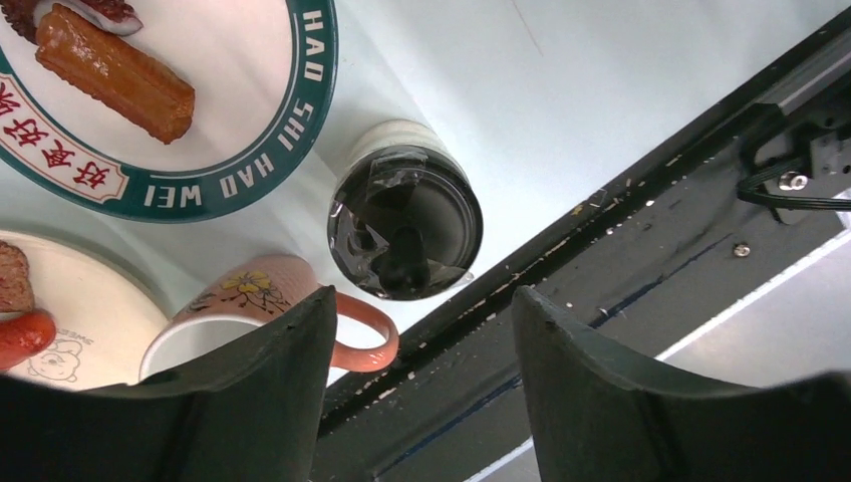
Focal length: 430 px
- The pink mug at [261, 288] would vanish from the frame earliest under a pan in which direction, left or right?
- right
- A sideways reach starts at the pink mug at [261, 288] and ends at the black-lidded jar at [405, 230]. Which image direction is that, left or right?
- right
